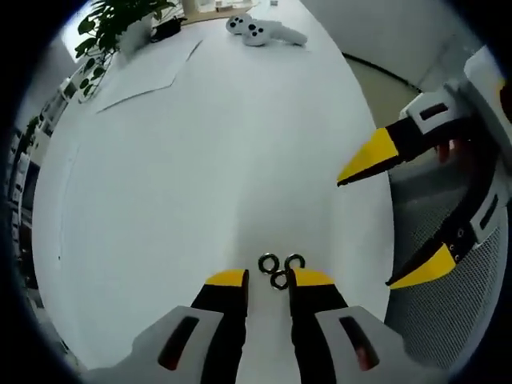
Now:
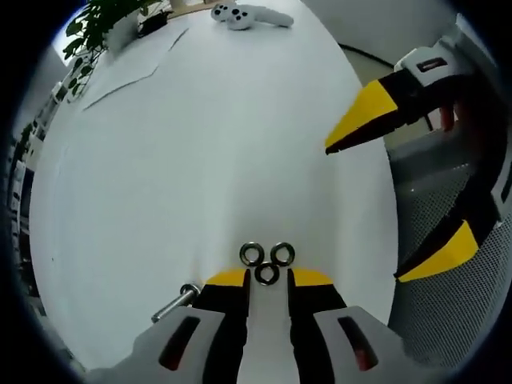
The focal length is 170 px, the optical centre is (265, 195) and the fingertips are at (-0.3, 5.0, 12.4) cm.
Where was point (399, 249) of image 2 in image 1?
[394, 259]
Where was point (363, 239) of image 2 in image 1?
[362, 251]
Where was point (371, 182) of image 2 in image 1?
[372, 202]
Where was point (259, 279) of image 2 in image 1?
[273, 284]
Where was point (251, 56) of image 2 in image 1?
[266, 75]
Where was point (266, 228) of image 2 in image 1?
[272, 238]
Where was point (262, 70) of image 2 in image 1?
[278, 91]
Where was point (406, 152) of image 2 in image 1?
[406, 175]
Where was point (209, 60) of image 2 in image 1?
[225, 75]
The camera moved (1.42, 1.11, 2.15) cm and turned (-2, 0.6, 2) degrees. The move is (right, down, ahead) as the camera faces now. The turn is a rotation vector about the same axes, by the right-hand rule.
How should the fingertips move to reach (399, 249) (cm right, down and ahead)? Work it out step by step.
Same point in image 1: (394, 259)
Lens distortion: too large to triangulate
Estimated depth ≈ 13.0 cm
Right of the camera ≈ 14.0 cm
Down from the camera ≈ 5.7 cm
Offset = (right, down, depth) − fingertips = (14.0, 5.7, 13.0) − (-0.3, 5.0, 12.4) = (14.3, 0.7, 0.6) cm
If I closed now, would that point be between the fingertips? no
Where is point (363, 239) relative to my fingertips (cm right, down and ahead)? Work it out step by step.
Same point in image 1: (362, 251)
Lens distortion: too large to triangulate
Estimated depth ≈ 13.3 cm
Right of the camera ≈ 8.9 cm
Down from the camera ≈ 4.1 cm
Offset = (right, down, depth) − fingertips = (8.9, 4.1, 13.3) − (-0.3, 5.0, 12.4) = (9.2, -0.9, 0.9) cm
If I closed now, would that point be between the fingertips? no
